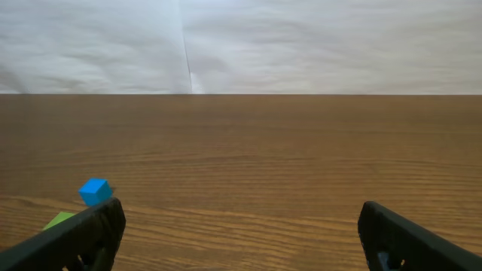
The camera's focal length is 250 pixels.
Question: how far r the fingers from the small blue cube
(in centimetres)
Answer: 30.6 centimetres

